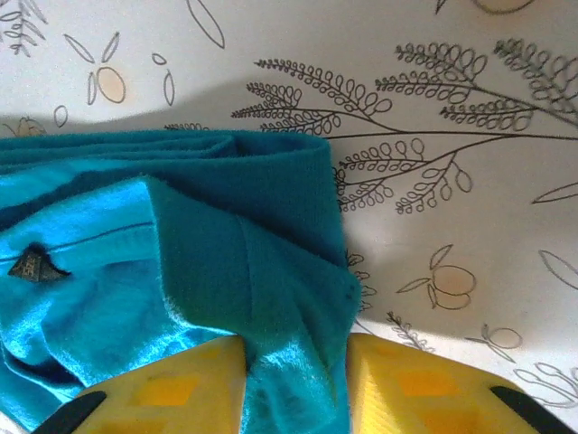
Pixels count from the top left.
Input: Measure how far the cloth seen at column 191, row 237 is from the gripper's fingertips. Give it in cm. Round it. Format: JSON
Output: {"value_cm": 4}
